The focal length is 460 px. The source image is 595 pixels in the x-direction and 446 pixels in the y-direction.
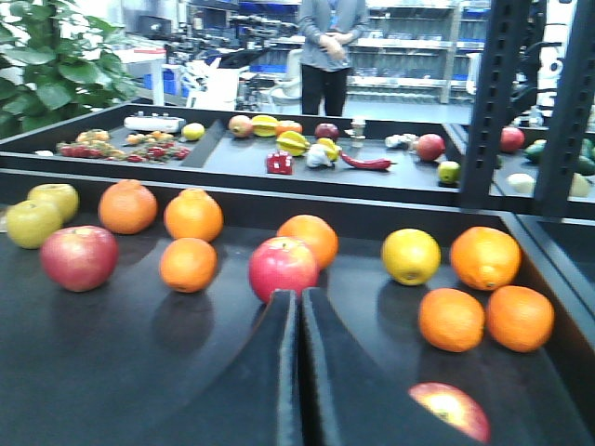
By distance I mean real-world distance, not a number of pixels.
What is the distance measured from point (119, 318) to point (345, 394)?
57.5 cm

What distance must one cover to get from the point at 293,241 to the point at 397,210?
0.852ft

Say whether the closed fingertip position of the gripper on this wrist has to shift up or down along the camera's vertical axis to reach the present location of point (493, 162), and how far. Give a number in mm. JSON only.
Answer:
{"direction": "up", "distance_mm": 109}

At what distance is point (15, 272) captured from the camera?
682 mm

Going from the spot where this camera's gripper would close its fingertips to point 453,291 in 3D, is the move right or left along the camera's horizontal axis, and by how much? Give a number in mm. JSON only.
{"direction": "right", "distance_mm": 186}

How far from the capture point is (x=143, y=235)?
0.82m

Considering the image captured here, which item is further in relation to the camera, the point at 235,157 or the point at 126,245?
the point at 235,157

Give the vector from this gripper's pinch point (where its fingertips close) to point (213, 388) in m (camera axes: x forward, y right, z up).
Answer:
(-0.047, -0.013, 0.001)

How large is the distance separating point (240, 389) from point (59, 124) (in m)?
1.43

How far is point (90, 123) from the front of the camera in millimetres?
1456

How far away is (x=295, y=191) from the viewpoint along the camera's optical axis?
93.6 cm

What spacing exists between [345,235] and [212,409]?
0.78m

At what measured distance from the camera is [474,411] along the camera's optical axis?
0.37 metres

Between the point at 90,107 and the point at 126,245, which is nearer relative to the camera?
the point at 126,245

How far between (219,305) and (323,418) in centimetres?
57.4

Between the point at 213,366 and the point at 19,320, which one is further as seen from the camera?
the point at 19,320

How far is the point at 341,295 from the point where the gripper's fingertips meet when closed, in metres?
0.55

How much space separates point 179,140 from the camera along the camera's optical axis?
1.47m

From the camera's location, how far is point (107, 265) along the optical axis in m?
0.64

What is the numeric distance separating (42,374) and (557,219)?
2.538 feet

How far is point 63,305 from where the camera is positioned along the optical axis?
2.000 ft

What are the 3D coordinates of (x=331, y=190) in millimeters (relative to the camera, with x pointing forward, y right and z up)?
(920, 71, 37)

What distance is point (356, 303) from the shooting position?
641mm

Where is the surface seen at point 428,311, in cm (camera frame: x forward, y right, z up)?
(53.9, 15.4, -12.0)

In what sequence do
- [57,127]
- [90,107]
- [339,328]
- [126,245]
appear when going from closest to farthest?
[339,328] → [126,245] → [57,127] → [90,107]

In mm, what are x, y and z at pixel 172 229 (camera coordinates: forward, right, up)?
(765, -204, -35)

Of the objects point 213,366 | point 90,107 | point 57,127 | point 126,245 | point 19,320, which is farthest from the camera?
point 90,107
